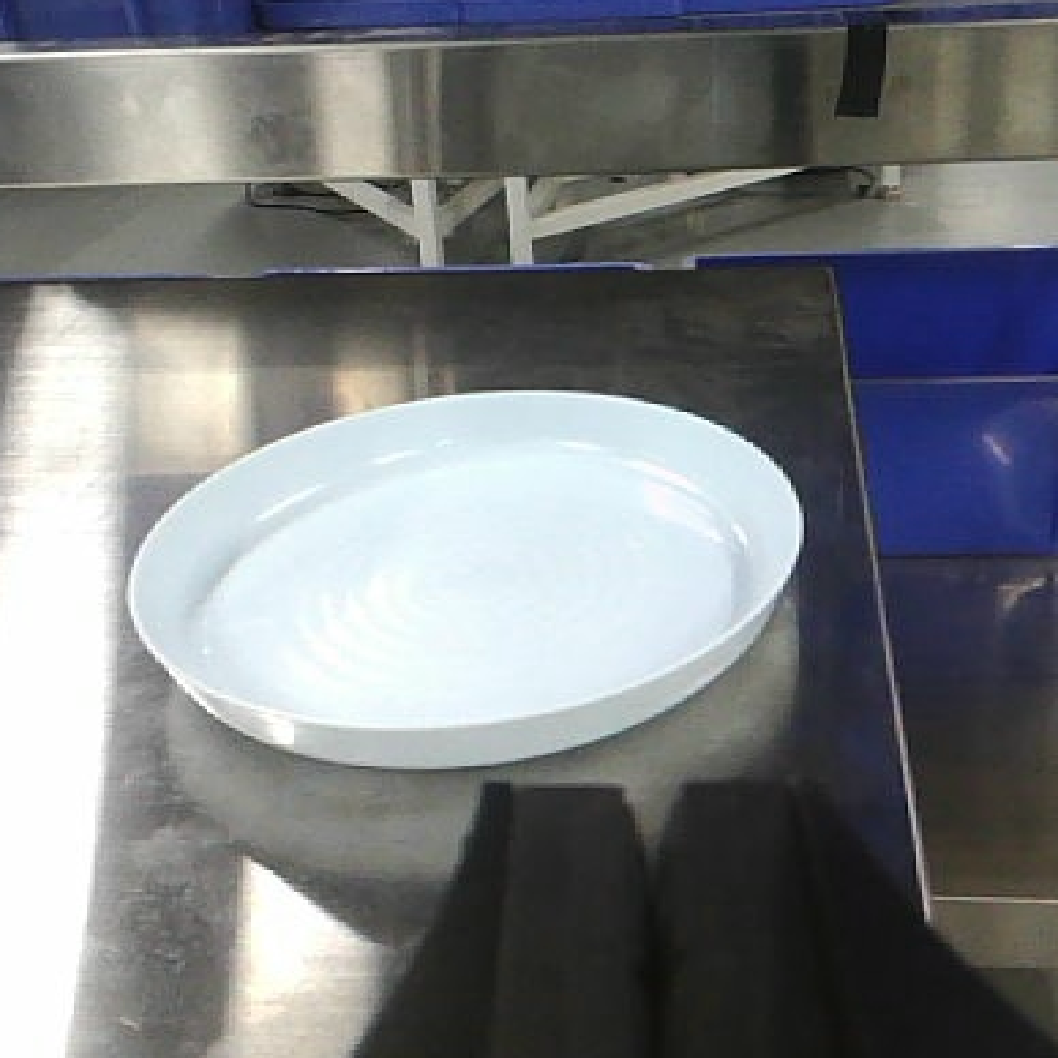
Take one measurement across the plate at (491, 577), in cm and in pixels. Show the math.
Physical span: about 17.5 cm
Edges: (133, 614), (798, 547)
Span in pixels = sqrt((798 - 133)^2 + (614 - 547)^2) = 668 px
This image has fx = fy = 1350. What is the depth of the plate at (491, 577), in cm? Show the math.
Distance from the camera = focal length * physical span / span in pixels = 1350 * 17.5 / 668 = 35.4 cm
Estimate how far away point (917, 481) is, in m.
1.164
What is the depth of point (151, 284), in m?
0.637
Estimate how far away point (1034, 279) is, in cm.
129.3
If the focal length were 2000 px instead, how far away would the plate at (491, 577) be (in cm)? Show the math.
Distance from the camera = focal length * physical span / span in pixels = 2000 * 17.5 / 668 = 52.4 cm
